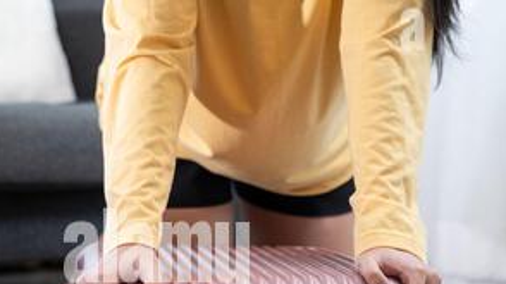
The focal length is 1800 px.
the black shorts depth (m) = 2.50
